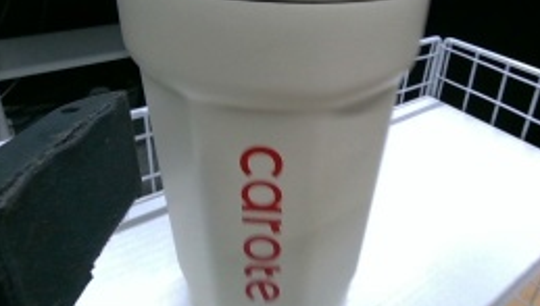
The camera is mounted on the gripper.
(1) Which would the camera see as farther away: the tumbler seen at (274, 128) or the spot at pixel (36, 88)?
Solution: I think the spot at pixel (36, 88).
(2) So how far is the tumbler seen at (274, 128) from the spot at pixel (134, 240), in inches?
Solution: Somewhere around 5.2 inches.
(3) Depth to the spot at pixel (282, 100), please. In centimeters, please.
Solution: The depth is 11.2 centimeters.
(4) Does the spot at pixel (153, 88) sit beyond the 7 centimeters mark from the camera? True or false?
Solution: True
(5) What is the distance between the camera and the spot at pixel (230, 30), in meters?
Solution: The spot at pixel (230, 30) sits about 0.103 meters away.
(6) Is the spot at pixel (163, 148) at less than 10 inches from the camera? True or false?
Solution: True
